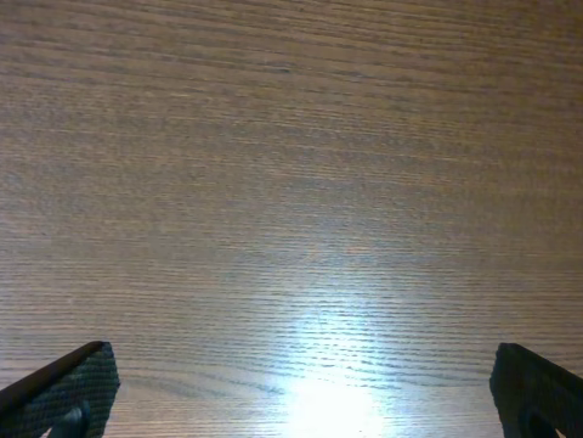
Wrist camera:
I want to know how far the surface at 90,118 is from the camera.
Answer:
Estimated at 181 mm.
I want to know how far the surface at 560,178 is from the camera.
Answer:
Estimated at 221 mm.
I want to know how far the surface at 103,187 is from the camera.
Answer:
Estimated at 191 mm.
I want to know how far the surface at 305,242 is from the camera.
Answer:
Estimated at 212 mm.
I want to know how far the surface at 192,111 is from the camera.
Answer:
Estimated at 185 mm.
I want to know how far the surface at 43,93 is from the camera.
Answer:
Estimated at 175 mm.
